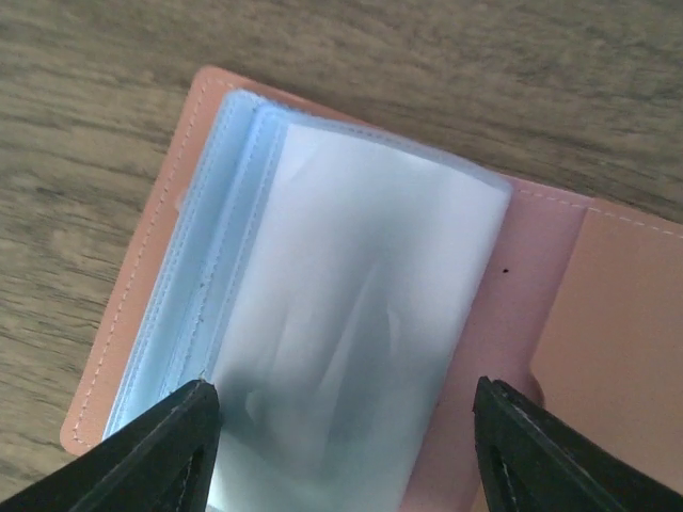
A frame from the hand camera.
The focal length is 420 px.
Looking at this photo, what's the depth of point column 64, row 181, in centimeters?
11.4 centimeters.
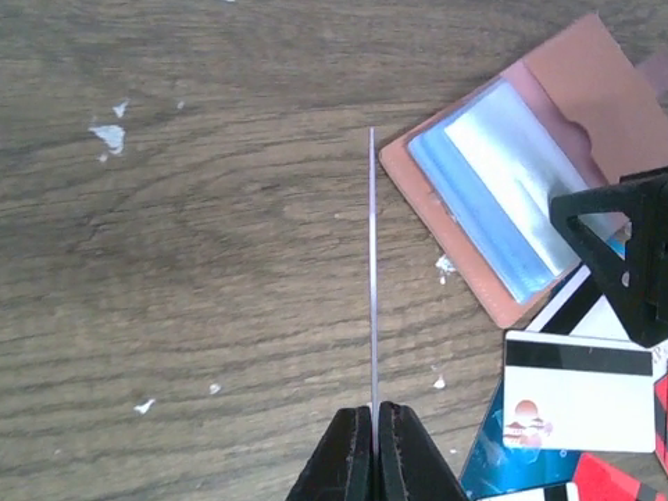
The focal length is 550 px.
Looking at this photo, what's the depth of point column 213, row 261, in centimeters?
23.8 centimeters.
